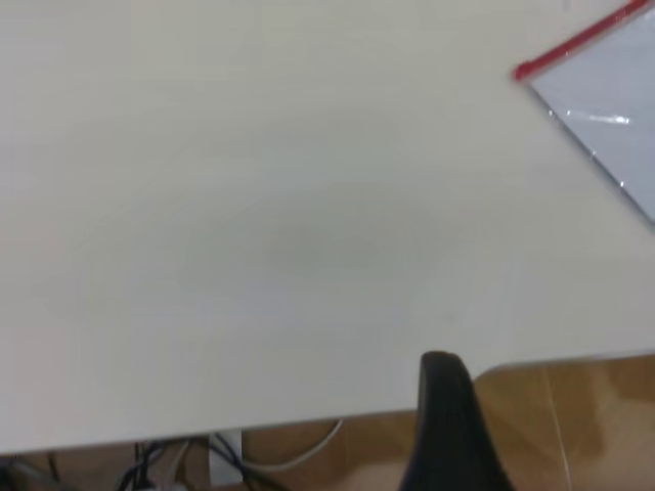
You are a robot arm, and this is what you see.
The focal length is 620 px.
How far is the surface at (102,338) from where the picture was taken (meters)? 0.463
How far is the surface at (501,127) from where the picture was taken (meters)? 0.525
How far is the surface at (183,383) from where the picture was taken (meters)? 0.450
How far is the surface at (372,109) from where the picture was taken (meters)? 0.532
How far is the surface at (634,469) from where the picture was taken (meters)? 1.199
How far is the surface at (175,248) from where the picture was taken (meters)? 0.488
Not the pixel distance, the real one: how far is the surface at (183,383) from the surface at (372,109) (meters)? 0.269
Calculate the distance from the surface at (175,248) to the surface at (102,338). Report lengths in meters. 0.085
